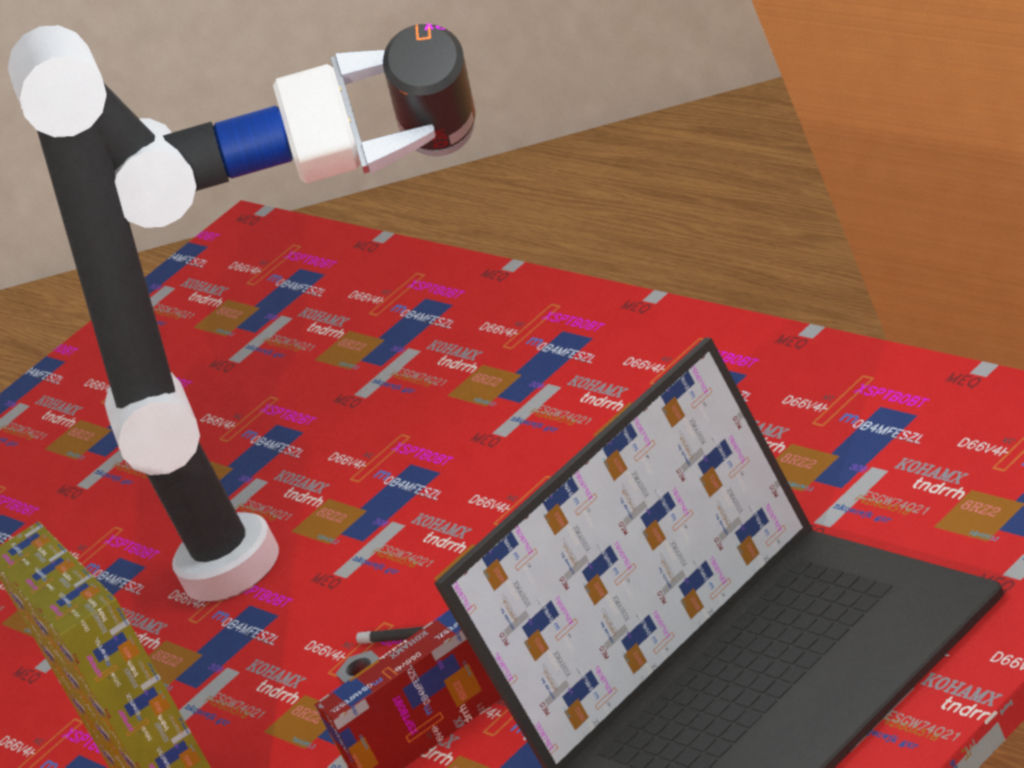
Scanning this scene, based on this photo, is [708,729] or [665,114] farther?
[665,114]

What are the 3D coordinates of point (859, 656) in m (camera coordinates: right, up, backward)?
(0.285, -0.224, -2.870)

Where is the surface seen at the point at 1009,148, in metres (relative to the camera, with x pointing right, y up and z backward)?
(0.604, 0.286, -4.241)

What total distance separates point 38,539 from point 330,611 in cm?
37.4

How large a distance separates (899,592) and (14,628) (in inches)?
38.44

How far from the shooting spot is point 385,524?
3.346 m

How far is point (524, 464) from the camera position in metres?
3.338

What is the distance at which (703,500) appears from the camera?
9.744ft

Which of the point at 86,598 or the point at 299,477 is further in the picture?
the point at 299,477

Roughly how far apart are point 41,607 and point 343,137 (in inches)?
21.99

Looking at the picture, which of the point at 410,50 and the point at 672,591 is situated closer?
the point at 672,591

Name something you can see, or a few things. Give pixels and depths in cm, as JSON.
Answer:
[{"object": "laptop", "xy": [696, 600], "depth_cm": 297.2}]

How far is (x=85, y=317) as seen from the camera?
615.5 cm

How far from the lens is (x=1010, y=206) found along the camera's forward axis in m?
4.313

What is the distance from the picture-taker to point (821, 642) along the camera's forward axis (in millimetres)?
2904

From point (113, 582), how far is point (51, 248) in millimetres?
2926

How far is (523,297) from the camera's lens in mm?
3606

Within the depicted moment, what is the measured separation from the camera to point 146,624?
3.364 m
